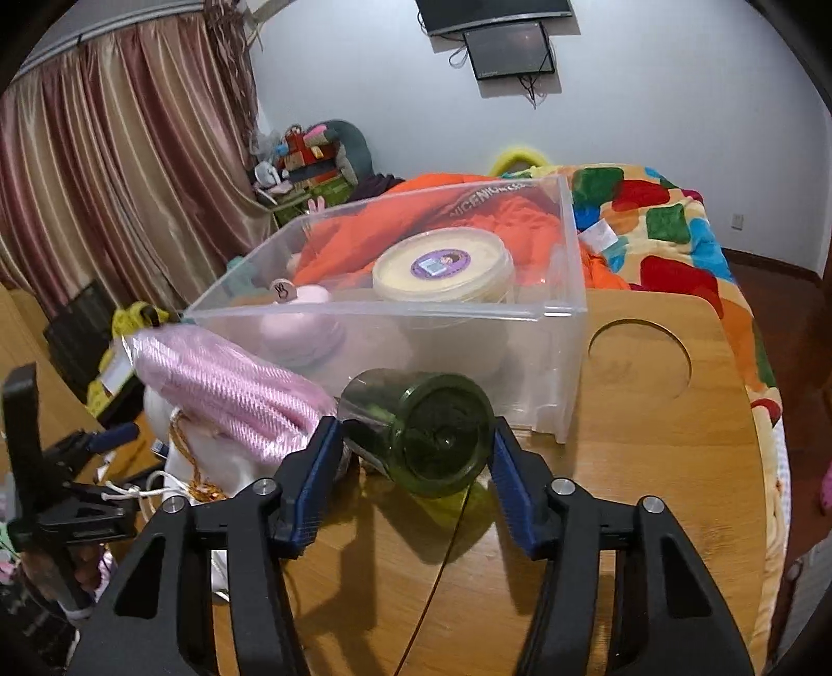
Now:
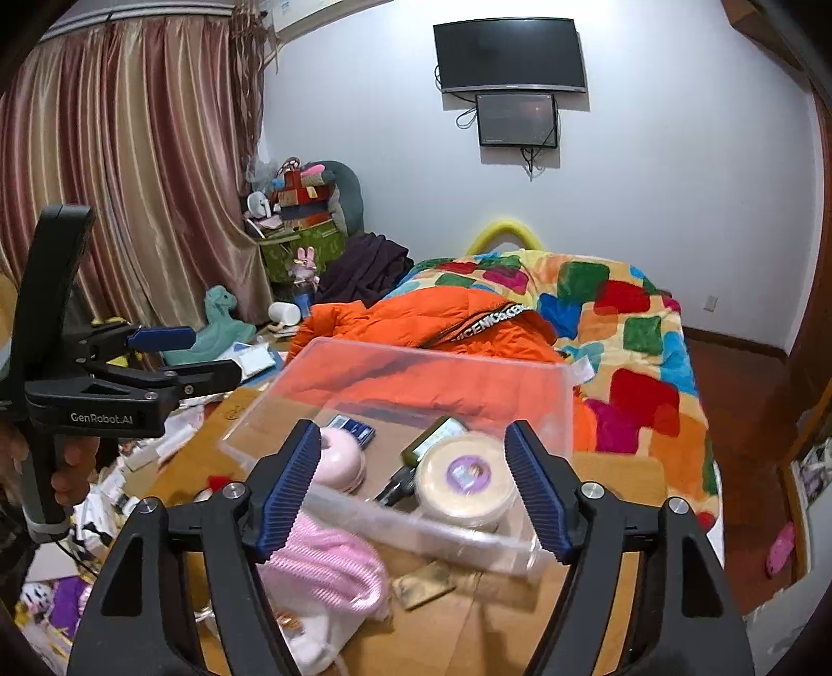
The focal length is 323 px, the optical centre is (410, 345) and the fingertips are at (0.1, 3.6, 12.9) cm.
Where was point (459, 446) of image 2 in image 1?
[428, 246]
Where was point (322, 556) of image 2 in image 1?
[253, 386]
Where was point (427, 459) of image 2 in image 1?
[387, 259]
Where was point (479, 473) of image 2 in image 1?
[454, 260]
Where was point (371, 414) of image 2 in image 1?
[359, 284]
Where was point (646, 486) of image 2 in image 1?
[693, 321]
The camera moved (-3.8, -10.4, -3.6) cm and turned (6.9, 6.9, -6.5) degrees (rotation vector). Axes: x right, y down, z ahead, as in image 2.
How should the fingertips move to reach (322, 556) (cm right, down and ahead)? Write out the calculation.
Match in image 1: (253, 386)
Lens distortion: too large to triangulate
Depth by eye ≈ 15.9 cm
Right of the camera ≈ -5.3 cm
Down from the camera ≈ 12.8 cm
Offset = (right, down, depth) - fingertips = (-5.3, 12.8, 15.9) - (0.1, 3.6, 12.9) = (-5.4, 9.2, 3.0) cm
If I closed now, would that point be between the fingertips? no
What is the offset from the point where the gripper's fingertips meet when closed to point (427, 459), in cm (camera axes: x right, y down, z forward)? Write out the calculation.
Match in image 1: (387, 259)
Lens distortion: small
Without the rotation = (387, 259) rotated by (-6.9, -6.9, 6.5) degrees = (356, 294)
Parallax in y = 294 - 459 = -165 px
Pixels from centre = 294 - 345 = -51 px
Depth = (focal length * move down - pixels from centre * move ahead) / parallax = (323 * (-10.4) - (-51) * (-3.6)) / (-165) = (-3359.2 - 183.6) / (-165) = -3542.8 / (-165) = 21.5 cm
Right of the camera ≈ 1.2 cm
Down from the camera ≈ 8.0 cm
Offset = (right, down, depth) - fingertips = (1.2, 8.0, 21.5) - (0.1, 3.6, 12.9) = (1.1, 4.4, 8.6) cm
If I closed now, would that point be between the fingertips? no
